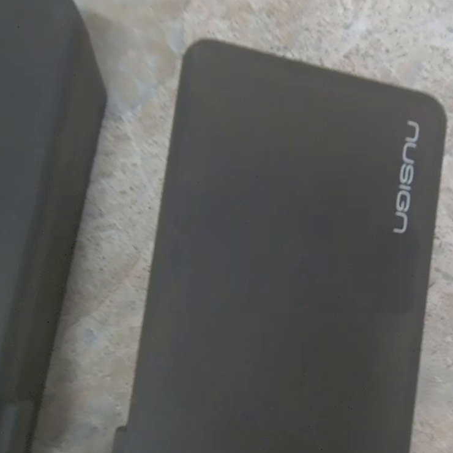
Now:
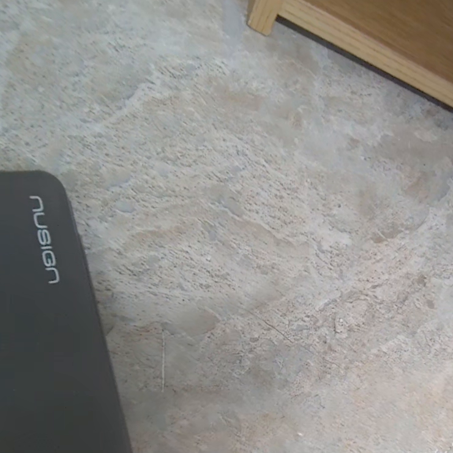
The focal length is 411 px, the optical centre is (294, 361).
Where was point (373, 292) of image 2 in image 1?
out of view
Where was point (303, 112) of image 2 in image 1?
out of view
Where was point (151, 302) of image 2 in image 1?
out of view
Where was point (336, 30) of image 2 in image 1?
out of view
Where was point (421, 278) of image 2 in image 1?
out of view
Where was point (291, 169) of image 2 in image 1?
out of view
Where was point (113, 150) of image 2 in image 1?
out of view
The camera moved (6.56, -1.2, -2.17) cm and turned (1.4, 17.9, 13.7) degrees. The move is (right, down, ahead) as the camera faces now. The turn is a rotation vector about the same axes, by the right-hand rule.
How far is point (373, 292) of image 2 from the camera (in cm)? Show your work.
In image 1: out of view, so can't triangulate
Estimated depth ≈ 21.1 cm
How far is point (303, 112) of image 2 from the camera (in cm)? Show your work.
In image 1: out of view, so can't triangulate
Estimated depth ≈ 20.6 cm
